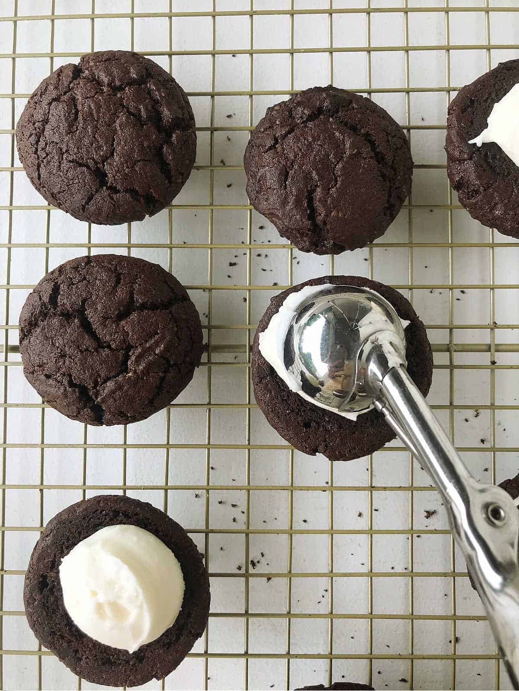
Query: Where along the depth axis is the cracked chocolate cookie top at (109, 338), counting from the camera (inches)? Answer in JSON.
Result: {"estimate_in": 10.6}
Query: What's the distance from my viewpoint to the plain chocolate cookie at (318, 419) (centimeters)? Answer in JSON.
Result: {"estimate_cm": 27.0}
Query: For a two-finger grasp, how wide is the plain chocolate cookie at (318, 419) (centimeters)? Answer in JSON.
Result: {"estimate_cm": 5.9}
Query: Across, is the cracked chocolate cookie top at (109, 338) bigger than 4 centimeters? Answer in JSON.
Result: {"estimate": true}
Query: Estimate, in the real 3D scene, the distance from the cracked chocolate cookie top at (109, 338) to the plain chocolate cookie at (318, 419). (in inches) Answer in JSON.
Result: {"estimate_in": 2.9}
